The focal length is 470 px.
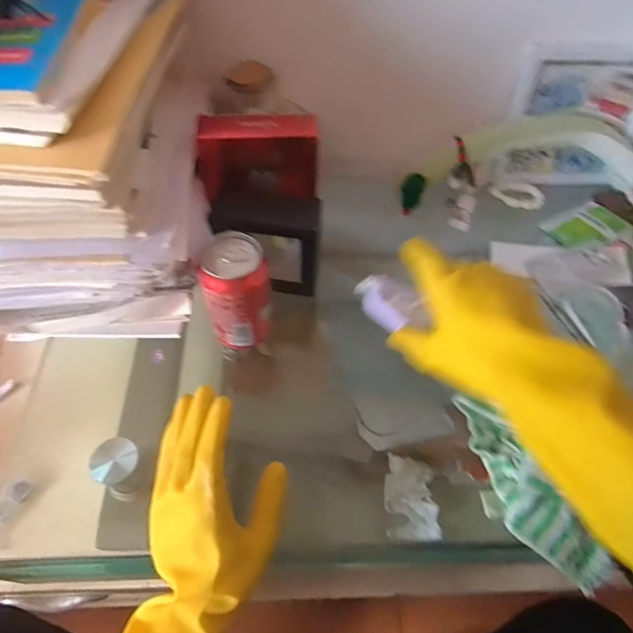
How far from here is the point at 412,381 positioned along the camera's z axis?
2.245 ft

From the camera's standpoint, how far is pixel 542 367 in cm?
30.6

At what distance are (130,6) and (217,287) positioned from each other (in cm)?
24.1

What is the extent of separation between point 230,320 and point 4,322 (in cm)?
21.4

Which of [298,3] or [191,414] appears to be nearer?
[191,414]

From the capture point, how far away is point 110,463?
42.7 cm

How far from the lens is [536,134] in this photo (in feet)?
1.90

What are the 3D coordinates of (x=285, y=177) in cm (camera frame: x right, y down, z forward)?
(-3.2, -14.6, 48.8)

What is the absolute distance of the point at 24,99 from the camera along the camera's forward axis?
286 millimetres

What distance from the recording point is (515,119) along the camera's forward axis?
57.6 centimetres

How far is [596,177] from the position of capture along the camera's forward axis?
0.64 meters

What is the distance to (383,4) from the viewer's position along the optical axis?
1.938 feet

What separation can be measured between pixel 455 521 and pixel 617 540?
1.504 ft

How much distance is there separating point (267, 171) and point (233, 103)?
0.303 feet

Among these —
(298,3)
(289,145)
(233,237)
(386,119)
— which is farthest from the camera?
(386,119)

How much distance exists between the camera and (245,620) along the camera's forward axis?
75.3 centimetres

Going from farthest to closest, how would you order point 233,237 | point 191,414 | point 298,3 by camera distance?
point 298,3
point 233,237
point 191,414

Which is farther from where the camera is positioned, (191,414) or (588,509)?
(191,414)

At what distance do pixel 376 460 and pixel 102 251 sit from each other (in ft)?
1.59

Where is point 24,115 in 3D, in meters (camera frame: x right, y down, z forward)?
(-0.181, -0.125, 0.289)

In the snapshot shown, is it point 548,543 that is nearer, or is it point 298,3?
point 548,543

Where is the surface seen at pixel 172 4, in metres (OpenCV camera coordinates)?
(-0.127, -0.277, 0.413)

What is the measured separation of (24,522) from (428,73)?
0.73 meters
